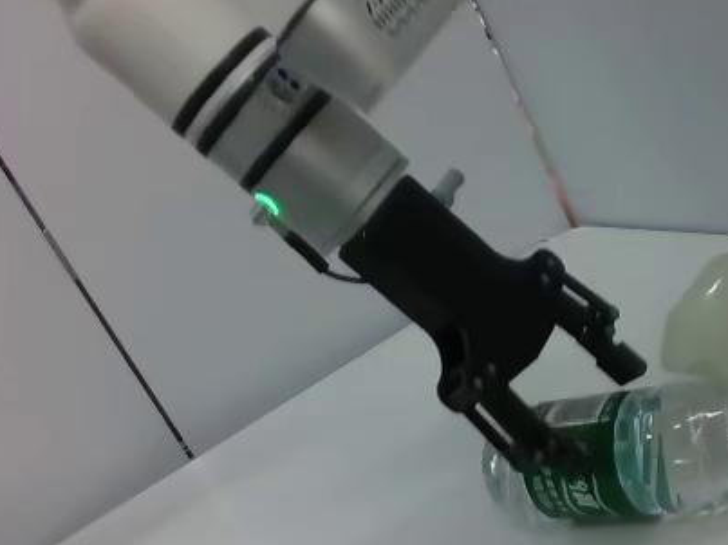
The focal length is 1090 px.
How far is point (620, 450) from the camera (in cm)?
50.1
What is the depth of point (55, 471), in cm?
86.7
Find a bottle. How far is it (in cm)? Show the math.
Location: (683, 450)
Edge pixels: (666, 387), (673, 517)
Size in pixels = √((673 - 666)² + (517 - 387)²) = 130 px
Actual size ≈ 6.0 cm
Distance from the camera = focal length × actual size / size in pixels = 1090 × 6.0 / 130 = 50.3 cm
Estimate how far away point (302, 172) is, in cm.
42.9
